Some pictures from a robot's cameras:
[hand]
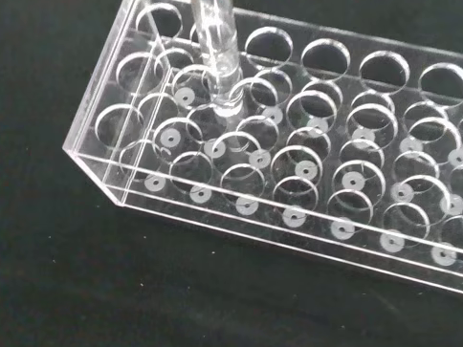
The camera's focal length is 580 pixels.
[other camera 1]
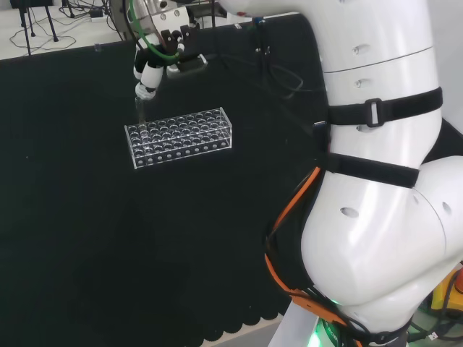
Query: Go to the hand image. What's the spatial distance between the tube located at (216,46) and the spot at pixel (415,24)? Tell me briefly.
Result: Approximately 0.140 m.
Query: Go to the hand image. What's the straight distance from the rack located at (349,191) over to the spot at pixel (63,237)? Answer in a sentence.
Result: That's roughly 0.141 m.
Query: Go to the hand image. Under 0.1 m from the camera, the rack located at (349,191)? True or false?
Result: False.
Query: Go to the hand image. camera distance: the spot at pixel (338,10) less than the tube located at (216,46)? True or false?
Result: False.
